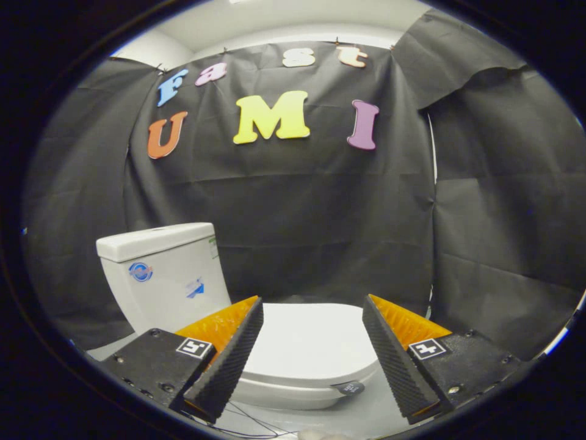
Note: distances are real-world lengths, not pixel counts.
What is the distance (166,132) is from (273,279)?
4.296 ft

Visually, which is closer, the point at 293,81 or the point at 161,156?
the point at 293,81

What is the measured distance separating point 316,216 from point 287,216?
15.5 centimetres

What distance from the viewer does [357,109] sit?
0.842 meters

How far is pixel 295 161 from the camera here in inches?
37.90

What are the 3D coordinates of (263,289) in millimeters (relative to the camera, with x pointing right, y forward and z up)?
(-195, 1148, -496)

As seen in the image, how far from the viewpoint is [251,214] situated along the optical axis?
105.4 centimetres

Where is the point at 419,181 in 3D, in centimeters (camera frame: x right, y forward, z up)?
(62.7, 82.5, 23.0)

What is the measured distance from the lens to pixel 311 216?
40.68 inches

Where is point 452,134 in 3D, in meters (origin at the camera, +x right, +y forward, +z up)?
(0.699, 0.579, 0.460)

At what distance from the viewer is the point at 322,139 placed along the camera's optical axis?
921mm

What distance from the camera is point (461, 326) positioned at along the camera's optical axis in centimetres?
47.9

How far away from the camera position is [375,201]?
985mm

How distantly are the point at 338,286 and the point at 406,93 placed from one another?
139.8 centimetres

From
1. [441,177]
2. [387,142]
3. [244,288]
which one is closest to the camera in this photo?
[441,177]

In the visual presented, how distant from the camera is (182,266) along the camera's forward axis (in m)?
0.432

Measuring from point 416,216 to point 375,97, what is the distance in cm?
80.6

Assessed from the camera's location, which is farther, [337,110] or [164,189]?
[164,189]

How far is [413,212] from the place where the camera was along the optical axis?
2.931ft

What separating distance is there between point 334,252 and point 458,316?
2.624 feet

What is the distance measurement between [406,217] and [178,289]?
105.8 cm

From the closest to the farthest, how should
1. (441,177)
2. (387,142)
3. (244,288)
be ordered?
1. (441,177)
2. (387,142)
3. (244,288)
